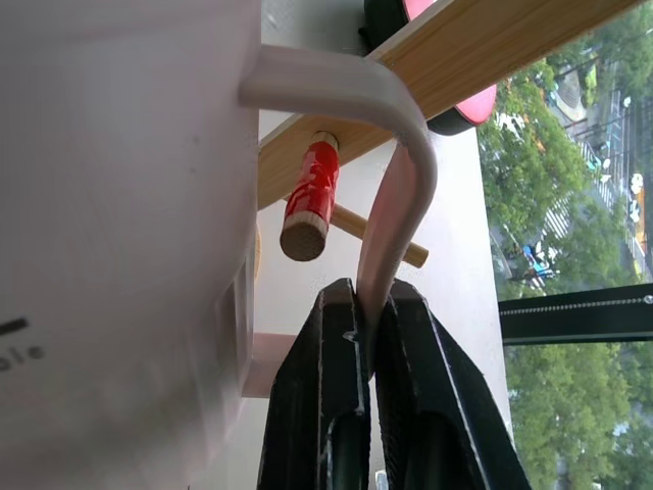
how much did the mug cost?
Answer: i can't tell the mug's price from a photo.
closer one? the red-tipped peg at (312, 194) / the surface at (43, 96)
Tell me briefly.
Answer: It's the surface at (43, 96).
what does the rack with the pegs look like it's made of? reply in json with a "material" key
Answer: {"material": "wood"}
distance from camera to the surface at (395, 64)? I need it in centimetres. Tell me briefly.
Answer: It's 12 centimetres away.
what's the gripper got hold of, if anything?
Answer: the handle of a white mug
